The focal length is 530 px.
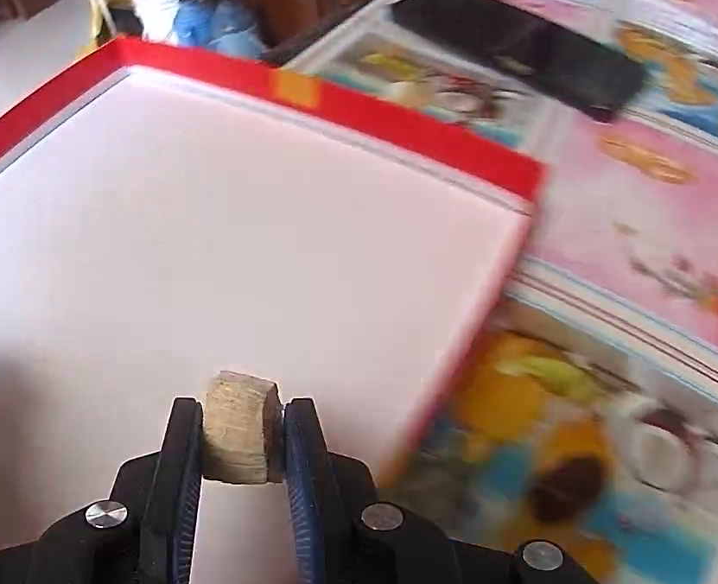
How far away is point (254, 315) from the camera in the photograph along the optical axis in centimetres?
19.0

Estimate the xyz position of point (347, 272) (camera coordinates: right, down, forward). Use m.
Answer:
(-0.004, -0.007, 0.201)

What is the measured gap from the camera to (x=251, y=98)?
10.39 inches

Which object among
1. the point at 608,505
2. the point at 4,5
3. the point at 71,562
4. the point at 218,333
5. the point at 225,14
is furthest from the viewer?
the point at 4,5

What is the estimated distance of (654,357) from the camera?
179 millimetres

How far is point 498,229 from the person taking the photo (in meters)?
0.21

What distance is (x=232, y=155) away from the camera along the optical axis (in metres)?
0.24

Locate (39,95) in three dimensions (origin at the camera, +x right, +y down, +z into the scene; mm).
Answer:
(-176, -113, 246)

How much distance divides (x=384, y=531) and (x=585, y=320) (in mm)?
144

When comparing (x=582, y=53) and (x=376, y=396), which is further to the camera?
(x=582, y=53)

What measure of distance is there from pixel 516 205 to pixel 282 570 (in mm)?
165

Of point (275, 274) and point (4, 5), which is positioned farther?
point (4, 5)

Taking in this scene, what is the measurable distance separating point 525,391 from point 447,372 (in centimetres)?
4.3

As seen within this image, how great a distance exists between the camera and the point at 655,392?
171 mm

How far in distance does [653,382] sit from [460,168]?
0.390 feet

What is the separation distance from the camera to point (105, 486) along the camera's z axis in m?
0.15

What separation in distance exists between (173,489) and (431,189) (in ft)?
0.58

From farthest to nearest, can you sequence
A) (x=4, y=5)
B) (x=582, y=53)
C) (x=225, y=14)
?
(x=4, y=5)
(x=225, y=14)
(x=582, y=53)

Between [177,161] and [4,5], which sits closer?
[177,161]

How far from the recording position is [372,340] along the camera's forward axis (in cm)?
18.4

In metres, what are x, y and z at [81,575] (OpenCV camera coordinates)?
(-0.035, 0.039, 0.057)

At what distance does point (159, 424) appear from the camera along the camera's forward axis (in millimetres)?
164

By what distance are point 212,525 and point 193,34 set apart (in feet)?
5.45
